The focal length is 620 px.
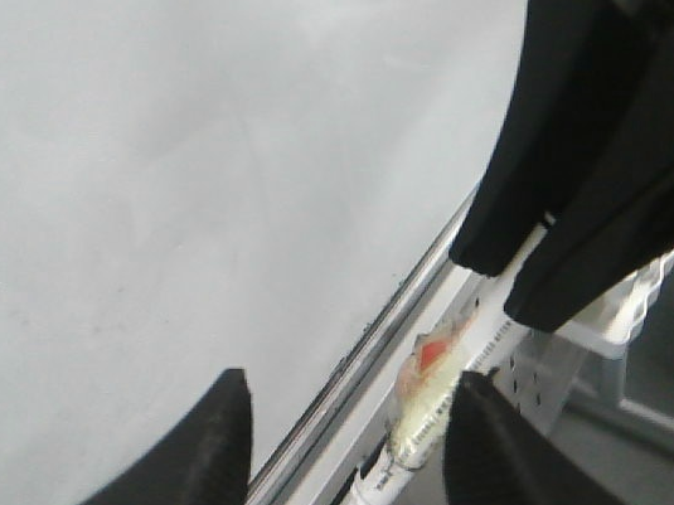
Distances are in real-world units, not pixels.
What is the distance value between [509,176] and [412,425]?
77 millimetres

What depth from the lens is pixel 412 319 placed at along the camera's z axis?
347 mm

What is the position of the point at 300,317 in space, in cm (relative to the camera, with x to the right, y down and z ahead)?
(-1.6, 2.9, 27.4)

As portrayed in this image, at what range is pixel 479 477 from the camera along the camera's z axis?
88mm

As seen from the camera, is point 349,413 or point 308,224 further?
point 349,413

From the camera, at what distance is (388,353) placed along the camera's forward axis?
0.339m

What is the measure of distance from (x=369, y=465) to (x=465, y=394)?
108 millimetres

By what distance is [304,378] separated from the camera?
0.292 meters

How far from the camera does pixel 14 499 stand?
0.195 m

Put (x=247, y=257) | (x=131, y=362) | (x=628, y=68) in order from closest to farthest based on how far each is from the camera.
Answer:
(x=628, y=68) < (x=131, y=362) < (x=247, y=257)

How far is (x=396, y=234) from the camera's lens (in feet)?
1.019

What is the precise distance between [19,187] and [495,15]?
0.811ft

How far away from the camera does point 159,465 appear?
7.9 cm

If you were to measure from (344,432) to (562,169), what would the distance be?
0.237 m

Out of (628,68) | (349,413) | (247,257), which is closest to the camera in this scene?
(628,68)

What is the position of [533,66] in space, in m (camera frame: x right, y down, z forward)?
(0.045, -0.043, 0.141)

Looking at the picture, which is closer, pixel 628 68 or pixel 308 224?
pixel 628 68

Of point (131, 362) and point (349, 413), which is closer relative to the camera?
point (131, 362)

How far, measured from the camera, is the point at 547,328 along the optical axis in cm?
15.3

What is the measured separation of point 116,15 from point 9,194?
55 millimetres

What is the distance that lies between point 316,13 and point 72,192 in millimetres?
107

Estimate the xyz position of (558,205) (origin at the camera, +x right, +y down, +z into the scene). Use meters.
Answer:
(0.055, -0.012, 0.153)

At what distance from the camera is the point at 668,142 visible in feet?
0.401
